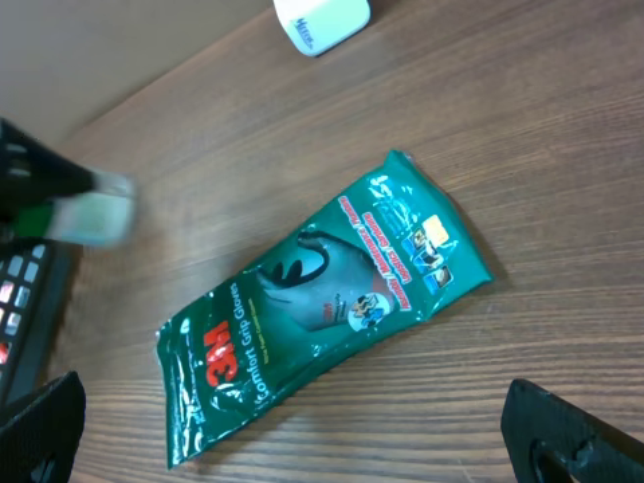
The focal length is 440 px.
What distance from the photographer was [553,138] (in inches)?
12.15

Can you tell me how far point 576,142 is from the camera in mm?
299

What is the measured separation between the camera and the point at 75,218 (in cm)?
31.9

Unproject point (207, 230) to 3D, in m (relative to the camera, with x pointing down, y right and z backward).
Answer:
(-0.013, -0.127, -0.474)

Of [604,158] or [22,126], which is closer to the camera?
[604,158]

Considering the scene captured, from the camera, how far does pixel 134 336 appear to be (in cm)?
46.6

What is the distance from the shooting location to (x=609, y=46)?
0.32 m

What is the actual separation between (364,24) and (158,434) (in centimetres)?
45.8

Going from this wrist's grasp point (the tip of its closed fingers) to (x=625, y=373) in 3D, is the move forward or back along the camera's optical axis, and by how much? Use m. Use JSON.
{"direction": "forward", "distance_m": 0.141}

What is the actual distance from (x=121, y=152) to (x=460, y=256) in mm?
588

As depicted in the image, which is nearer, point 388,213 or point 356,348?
point 356,348

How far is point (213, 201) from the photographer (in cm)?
48.8

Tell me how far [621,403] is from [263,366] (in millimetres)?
225

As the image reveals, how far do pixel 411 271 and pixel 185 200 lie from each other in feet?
1.05

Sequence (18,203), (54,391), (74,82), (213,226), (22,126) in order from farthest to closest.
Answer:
(22,126) > (74,82) > (213,226) > (18,203) > (54,391)

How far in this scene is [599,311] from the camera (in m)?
0.25

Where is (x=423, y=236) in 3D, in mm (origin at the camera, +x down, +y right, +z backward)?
(-3, 71, -311)

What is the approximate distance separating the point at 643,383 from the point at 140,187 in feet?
1.90

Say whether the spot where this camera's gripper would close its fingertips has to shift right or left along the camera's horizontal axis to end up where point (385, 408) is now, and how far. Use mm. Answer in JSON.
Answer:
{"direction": "right", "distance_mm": 48}

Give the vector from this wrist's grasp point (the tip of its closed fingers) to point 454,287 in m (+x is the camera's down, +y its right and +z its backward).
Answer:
(-0.005, 0.091, -0.192)

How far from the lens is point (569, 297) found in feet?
0.86

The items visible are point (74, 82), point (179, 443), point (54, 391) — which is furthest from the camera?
point (74, 82)

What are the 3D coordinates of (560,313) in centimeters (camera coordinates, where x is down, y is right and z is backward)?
(4.2, 13.8, -26.2)

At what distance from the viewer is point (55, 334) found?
558 millimetres

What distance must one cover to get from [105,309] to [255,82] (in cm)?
34.0

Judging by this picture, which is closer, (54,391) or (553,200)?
(54,391)

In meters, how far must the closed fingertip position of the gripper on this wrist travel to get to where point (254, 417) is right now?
0.26
